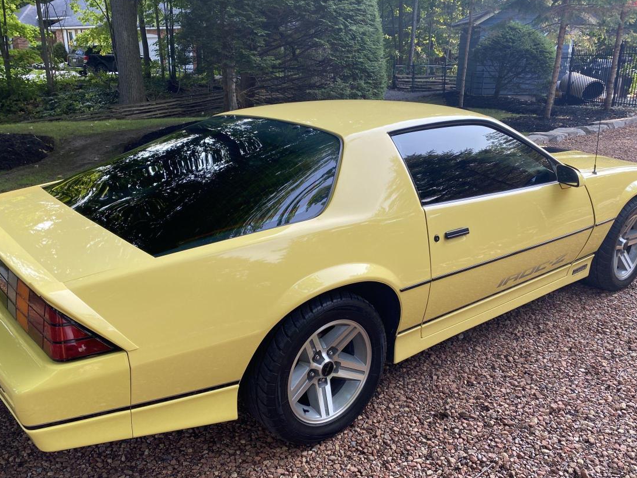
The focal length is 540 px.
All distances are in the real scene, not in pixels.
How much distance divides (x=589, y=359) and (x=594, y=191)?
1.12 metres

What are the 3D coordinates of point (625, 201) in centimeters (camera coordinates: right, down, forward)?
(219, -27, 386)

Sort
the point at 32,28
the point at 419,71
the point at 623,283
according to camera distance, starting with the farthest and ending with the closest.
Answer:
the point at 419,71 > the point at 32,28 > the point at 623,283

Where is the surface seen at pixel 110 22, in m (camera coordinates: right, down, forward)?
(-7.19, -7.49, 18.68)

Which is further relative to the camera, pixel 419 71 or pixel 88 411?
pixel 419 71

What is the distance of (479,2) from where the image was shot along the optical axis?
17.0m

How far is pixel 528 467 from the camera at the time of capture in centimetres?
241

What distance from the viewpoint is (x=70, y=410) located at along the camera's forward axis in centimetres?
186

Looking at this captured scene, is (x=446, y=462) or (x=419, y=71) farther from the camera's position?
(x=419, y=71)

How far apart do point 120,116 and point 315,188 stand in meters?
11.6

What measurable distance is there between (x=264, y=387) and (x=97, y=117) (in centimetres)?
1248

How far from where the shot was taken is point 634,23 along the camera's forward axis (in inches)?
631

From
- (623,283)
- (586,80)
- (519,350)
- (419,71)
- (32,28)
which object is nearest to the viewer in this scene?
(519,350)

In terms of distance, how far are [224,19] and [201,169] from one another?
642 cm

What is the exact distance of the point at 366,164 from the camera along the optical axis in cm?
262

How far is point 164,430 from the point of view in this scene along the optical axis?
2069 mm

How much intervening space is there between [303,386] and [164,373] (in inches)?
27.2

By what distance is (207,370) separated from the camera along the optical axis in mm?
2092

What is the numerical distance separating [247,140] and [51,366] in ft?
5.08

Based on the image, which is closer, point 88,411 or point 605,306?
point 88,411

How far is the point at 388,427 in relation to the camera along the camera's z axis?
2.67 m

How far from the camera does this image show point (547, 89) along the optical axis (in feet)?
55.1

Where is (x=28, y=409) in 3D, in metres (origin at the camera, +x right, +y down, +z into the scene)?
(-0.97, 0.57, 1.79)
